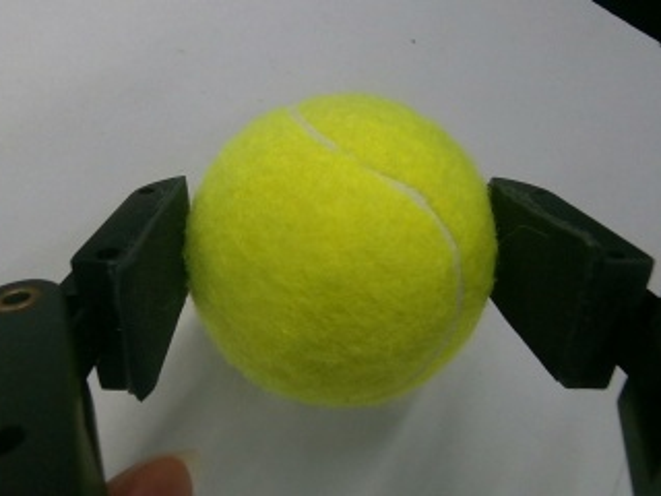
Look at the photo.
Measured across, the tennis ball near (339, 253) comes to 2.6 inches.
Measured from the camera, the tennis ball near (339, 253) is 3.1 inches away.
